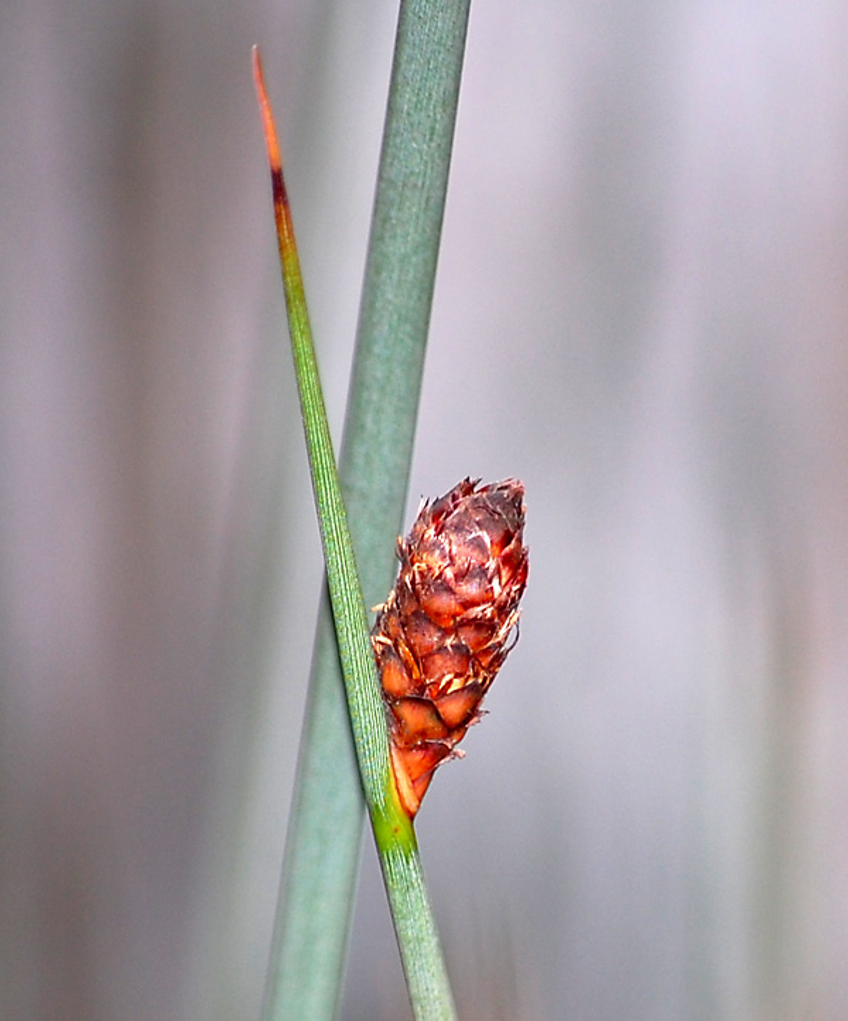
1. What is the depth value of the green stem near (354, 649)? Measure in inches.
3 inches.
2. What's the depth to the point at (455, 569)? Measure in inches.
3 inches.
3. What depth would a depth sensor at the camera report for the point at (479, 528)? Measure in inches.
3 inches.
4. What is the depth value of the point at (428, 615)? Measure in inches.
3 inches.
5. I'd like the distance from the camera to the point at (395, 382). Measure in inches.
3 inches.
